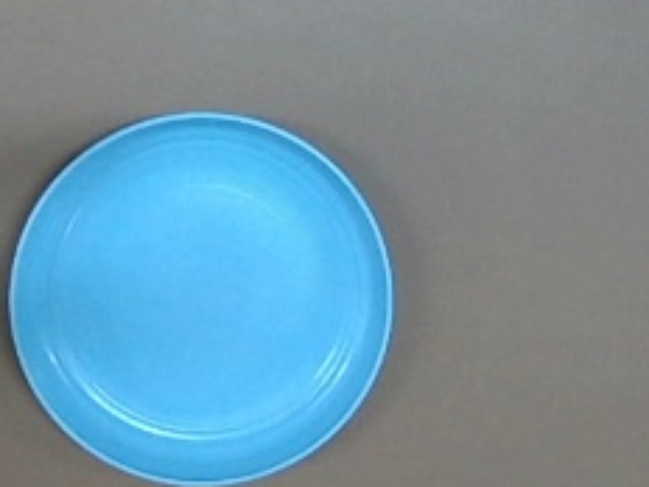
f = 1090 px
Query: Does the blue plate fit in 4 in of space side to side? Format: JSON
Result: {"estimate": false}
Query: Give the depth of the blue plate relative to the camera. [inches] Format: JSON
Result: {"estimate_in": 22.6}
